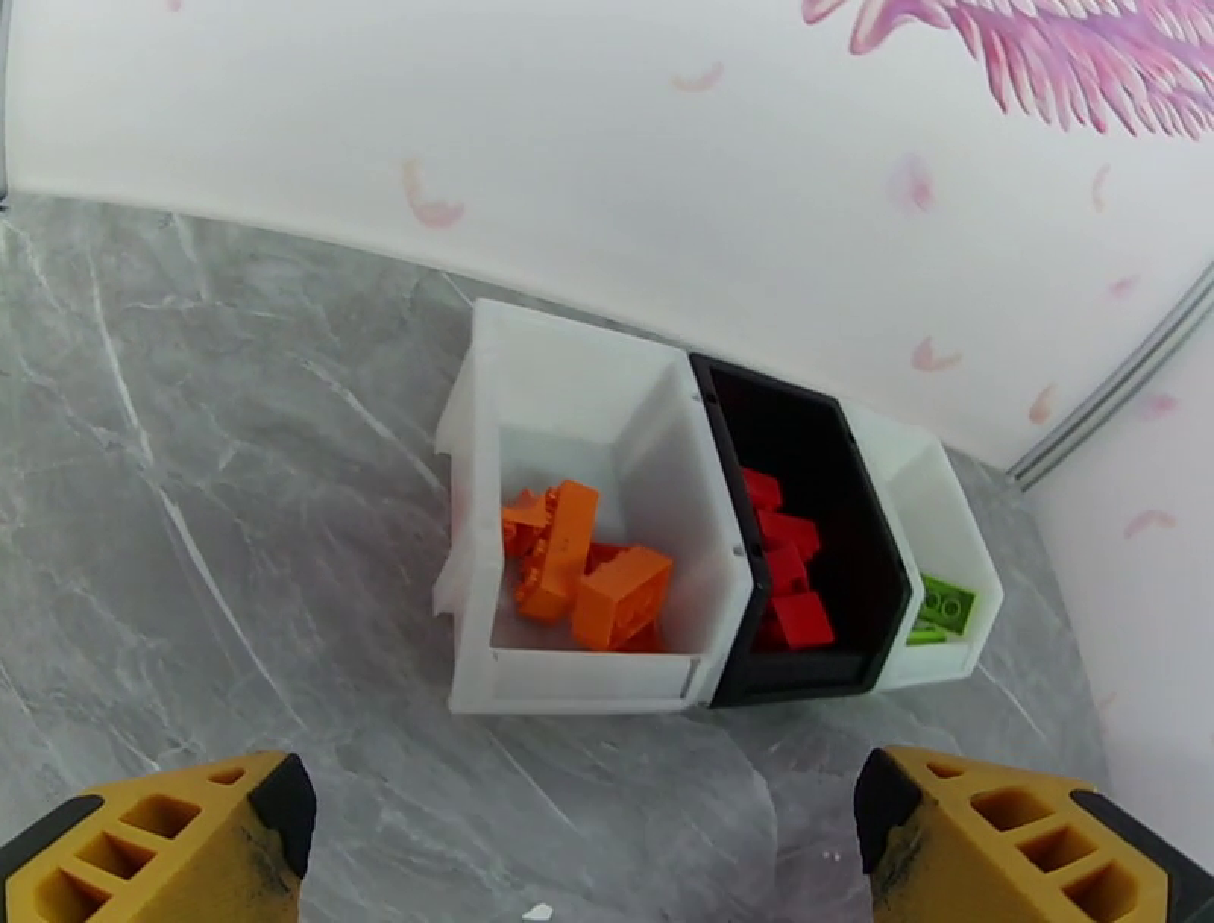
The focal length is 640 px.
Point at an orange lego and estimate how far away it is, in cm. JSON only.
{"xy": [621, 597], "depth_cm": 26.4}
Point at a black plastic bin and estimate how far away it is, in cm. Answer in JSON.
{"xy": [782, 430], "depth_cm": 39.2}
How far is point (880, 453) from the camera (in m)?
0.44
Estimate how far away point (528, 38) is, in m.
0.32
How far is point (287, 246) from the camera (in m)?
0.37
